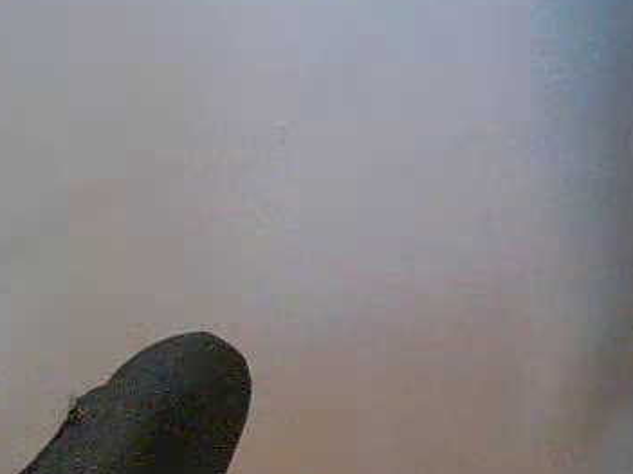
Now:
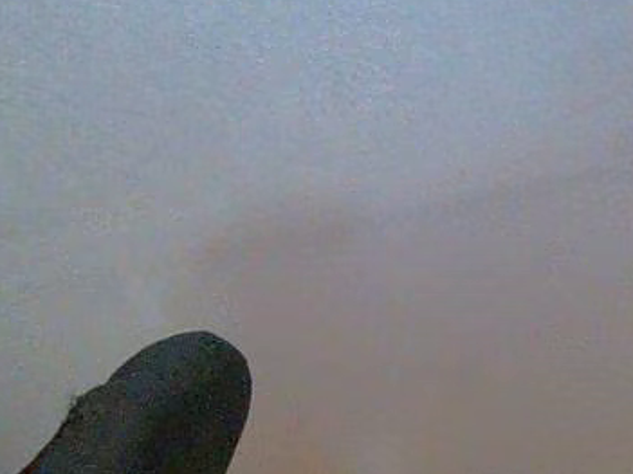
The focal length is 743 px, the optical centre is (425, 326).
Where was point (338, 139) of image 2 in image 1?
out of view
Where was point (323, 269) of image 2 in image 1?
out of view
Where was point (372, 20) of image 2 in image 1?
out of view
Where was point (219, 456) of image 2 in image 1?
on the gripper
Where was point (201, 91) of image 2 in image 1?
out of view
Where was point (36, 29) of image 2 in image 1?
out of view
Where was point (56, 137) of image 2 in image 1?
out of view
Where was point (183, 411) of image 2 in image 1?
on the gripper
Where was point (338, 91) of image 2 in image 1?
out of view
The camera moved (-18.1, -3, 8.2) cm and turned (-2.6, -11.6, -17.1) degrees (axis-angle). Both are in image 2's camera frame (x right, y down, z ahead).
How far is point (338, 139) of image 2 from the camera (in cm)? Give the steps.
Same point in image 1: out of view, so can't triangulate
Estimated depth ≈ 28.1 cm
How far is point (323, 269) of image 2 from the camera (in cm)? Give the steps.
Same point in image 1: out of view, so can't triangulate
Estimated depth ≈ 32.4 cm
